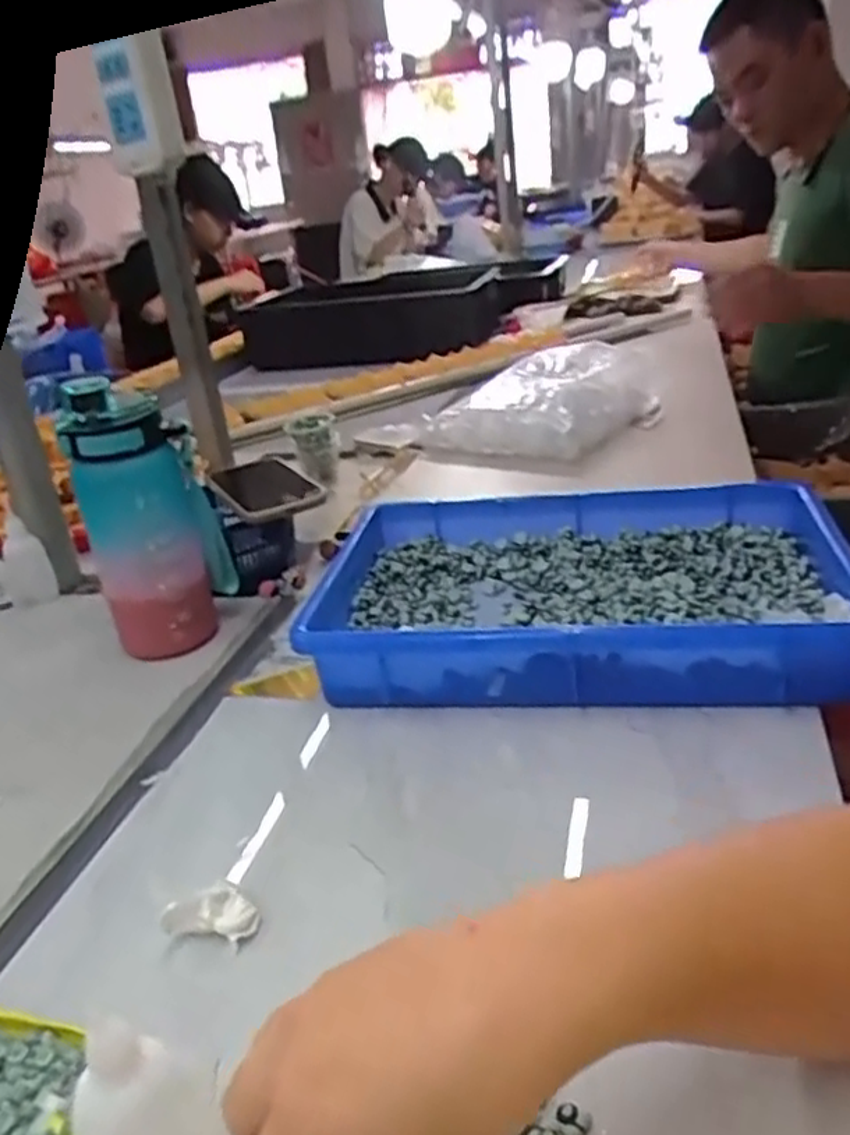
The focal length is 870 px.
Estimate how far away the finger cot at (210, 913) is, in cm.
42.1
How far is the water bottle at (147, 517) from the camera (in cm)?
67.0
